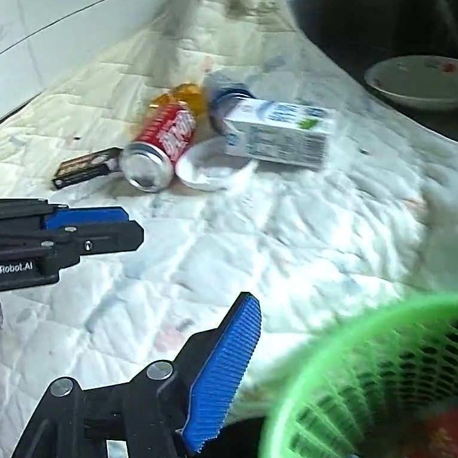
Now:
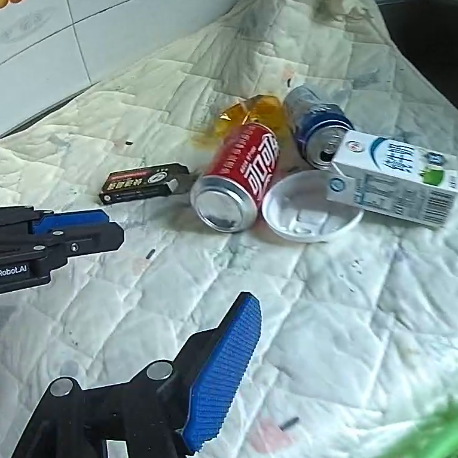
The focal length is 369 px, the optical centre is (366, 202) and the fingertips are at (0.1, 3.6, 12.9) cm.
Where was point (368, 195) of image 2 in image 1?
[257, 145]
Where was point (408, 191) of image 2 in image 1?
[287, 137]
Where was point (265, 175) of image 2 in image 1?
[180, 142]
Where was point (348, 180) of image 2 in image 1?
[240, 134]
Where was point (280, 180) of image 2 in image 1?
[194, 146]
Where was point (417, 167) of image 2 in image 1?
[297, 119]
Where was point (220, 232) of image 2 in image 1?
[145, 192]
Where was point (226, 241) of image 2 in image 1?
[151, 199]
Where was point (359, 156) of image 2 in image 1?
[249, 114]
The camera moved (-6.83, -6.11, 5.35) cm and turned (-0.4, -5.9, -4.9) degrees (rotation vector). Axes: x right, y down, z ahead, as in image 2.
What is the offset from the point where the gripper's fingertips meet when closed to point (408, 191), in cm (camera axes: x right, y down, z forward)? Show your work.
In image 1: (287, 137)
Lens distortion: small
With the camera's turn undone = (287, 137) rotated by (0.4, 5.9, 4.9) degrees = (332, 131)
Parallax in x = 332 - 408 = -76 px
Pixels from centre = 332 - 366 = -34 px
Depth = (focal length * move right - pixels from centre * move ahead) / parallax = (369 * (-6.83) - (-34) * 5.35) / (-76) = (-2520.27 - (-181.9)) / (-76) = -2338.37 / (-76) = 30.8 cm
Right of the camera = (x - centre x) * depth / focal length = (408 - 366) * 30.8 / 369 = 3.5 cm
Down from the camera = (y - centre y) * depth / focal length = (191 - 202) * 30.8 / 369 = -0.9 cm
From the fingertips = (right, down, depth) - fingertips = (3.5, -0.9, 30.8) - (0.1, 3.6, 12.9) = (3.4, -4.5, 17.9) cm
Between the fingers? no
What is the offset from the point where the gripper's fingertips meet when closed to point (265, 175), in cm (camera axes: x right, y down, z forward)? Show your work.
In image 1: (180, 142)
Lens distortion: too large to triangulate
Estimated depth ≈ 33.6 cm
Right of the camera ≈ -9.5 cm
Down from the camera ≈ -2.5 cm
From the fingertips = (right, down, depth) - fingertips = (-9.5, -2.5, 33.6) - (0.1, 3.6, 12.9) = (-9.6, -6.1, 20.7) cm
Between the fingers? no
